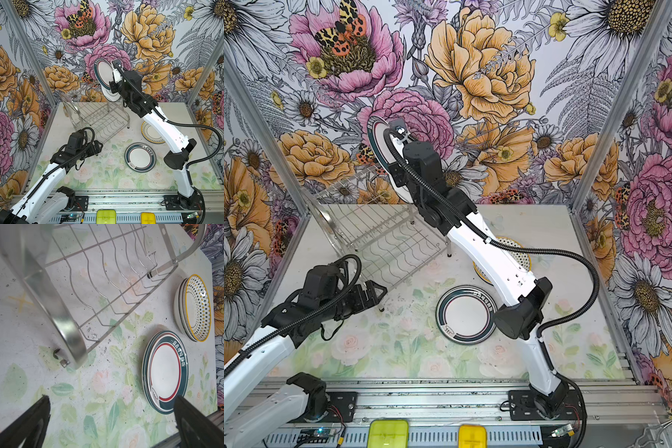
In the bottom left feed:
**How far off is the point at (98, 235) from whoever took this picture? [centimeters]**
25.9 centimeters

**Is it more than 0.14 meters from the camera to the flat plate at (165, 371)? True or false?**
True

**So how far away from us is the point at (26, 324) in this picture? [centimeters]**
18.4 centimeters

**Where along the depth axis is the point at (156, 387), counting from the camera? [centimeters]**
32.2 centimeters

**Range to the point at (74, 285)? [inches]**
8.9 inches

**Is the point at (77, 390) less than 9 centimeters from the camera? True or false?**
False

